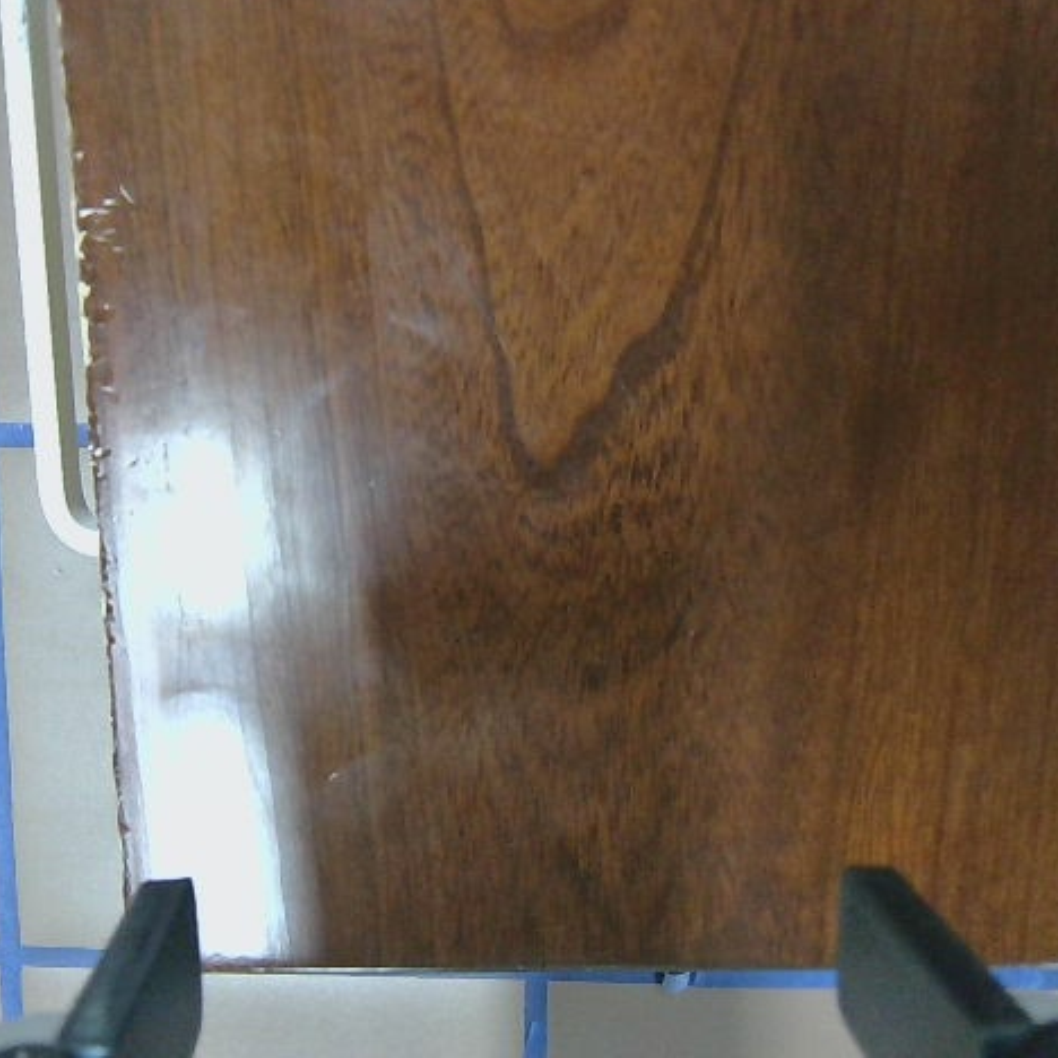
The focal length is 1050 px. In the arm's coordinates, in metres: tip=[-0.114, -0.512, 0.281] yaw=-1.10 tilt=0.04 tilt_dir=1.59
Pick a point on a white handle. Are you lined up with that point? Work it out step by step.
White handle: pixel (32, 227)
Spot straight below the gripper: (498, 740)
Gap right in the picture ~ -0.121 m
Gap up in the picture ~ 0.126 m
Picture right, in the arm's axes = (cos(yaw), sin(yaw)) = (cos(-1.10), sin(-1.10)) = (0.454, -0.891)
Picture up, in the arm's axes = (-sin(yaw), cos(yaw)) = (0.891, 0.454)
Move = gap right * picture right + gap up * picture up = -0.121 * (0.454, -0.891) + 0.126 * (0.891, 0.454) = (0.057, 0.165) m
New position = tip + move = (-0.114, -0.512) + (0.057, 0.165) = (-0.057, -0.347) m
Distance to move = sqrt(0.057**2 + 0.165**2) = 0.175 m
Lined up (within 0.02 m)? 0.175 >= 0.02, so no
